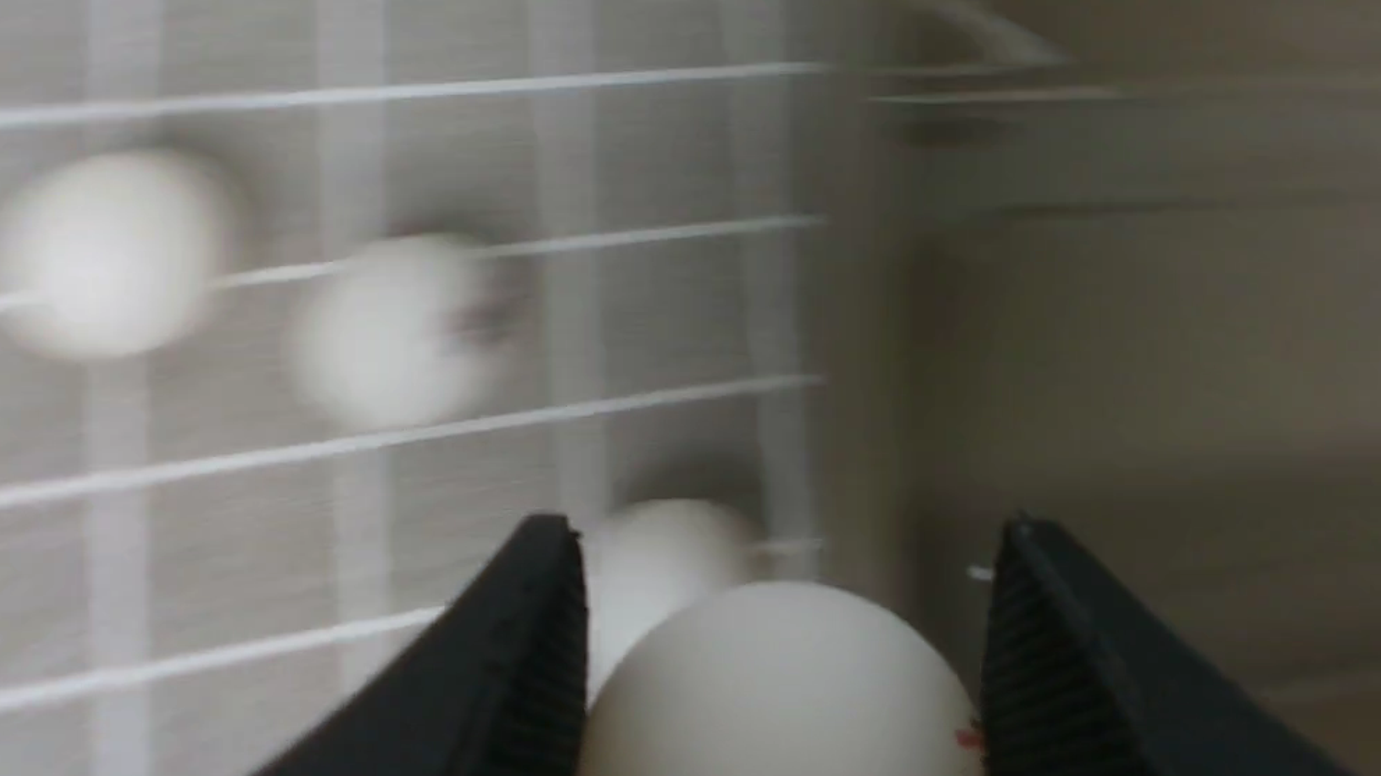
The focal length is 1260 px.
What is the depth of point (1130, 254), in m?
0.322
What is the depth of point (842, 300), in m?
0.301
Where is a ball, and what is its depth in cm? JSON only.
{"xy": [116, 233], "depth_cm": 26.5}
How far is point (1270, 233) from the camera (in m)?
0.334
